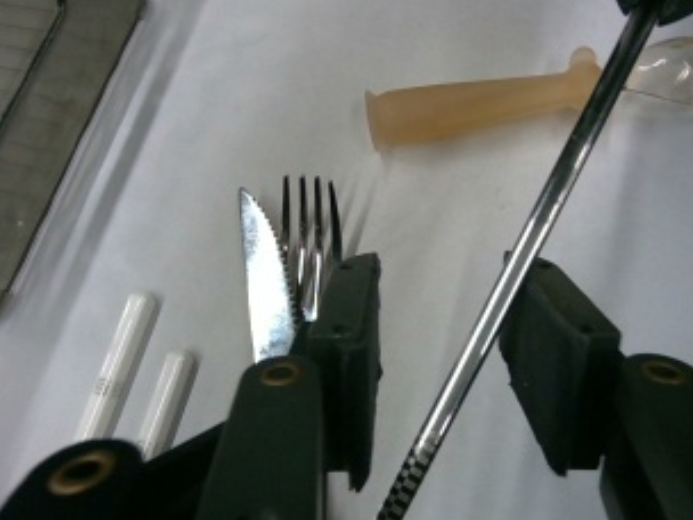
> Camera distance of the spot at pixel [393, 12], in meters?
around 0.194 m
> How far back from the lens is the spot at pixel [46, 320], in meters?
around 0.187 m
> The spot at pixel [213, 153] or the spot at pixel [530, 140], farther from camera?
the spot at pixel [213, 153]
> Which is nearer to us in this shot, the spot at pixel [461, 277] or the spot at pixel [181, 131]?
the spot at pixel [461, 277]
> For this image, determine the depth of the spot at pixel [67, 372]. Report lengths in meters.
around 0.179 m
